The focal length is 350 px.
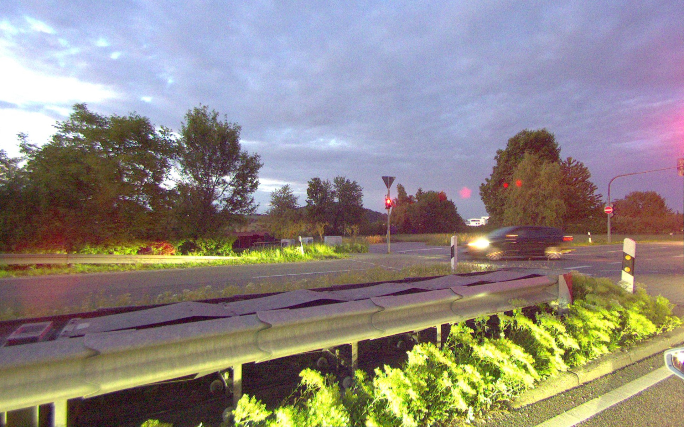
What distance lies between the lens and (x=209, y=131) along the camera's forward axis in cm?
1676

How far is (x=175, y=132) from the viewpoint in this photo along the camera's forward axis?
15.9m

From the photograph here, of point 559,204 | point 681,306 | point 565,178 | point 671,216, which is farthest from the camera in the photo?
point 671,216

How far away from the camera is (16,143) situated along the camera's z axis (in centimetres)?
1556

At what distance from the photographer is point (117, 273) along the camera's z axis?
11247 mm

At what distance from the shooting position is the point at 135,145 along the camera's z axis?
14801 millimetres

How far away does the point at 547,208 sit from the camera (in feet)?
107

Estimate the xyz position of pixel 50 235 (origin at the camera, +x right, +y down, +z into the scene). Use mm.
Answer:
(-12071, 746, 14367)

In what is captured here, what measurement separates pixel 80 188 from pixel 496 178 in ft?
125

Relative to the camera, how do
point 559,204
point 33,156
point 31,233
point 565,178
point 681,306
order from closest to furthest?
point 681,306, point 31,233, point 33,156, point 559,204, point 565,178

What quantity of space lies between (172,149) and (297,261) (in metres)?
7.39

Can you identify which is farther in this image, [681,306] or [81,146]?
[81,146]

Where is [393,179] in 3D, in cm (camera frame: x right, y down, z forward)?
(285, -204, 2066)

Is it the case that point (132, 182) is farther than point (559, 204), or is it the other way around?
point (559, 204)

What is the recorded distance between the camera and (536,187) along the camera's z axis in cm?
3269

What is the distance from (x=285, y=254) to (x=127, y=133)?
8452 millimetres

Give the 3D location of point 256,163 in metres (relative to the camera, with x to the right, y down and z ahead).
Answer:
(-4.47, -2.58, 17.74)

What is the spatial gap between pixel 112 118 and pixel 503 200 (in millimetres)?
36018

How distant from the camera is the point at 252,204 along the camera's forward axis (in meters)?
18.8

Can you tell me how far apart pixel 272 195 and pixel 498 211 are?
160 feet

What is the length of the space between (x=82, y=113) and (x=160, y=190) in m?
4.04

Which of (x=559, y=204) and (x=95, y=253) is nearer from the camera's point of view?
(x=95, y=253)

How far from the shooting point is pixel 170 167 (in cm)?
1503
